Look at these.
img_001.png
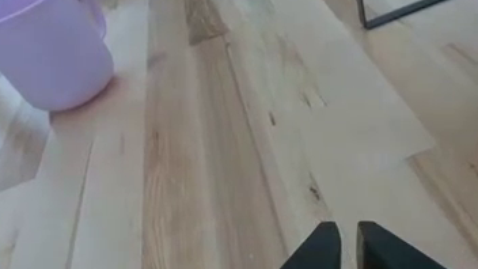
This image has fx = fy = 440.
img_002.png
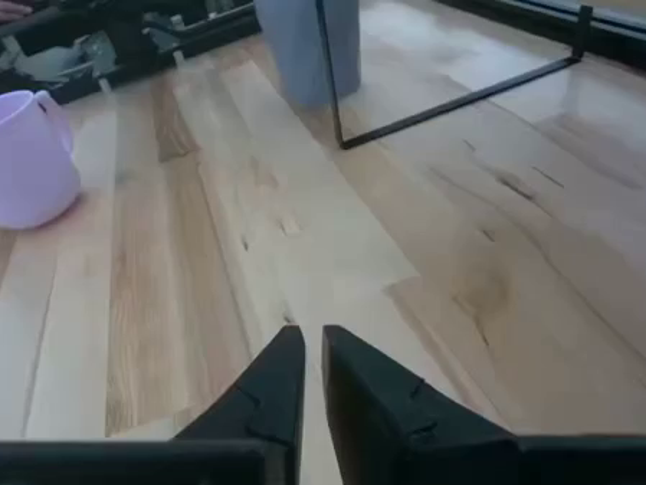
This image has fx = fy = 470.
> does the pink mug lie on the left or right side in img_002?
left
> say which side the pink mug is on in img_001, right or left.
left
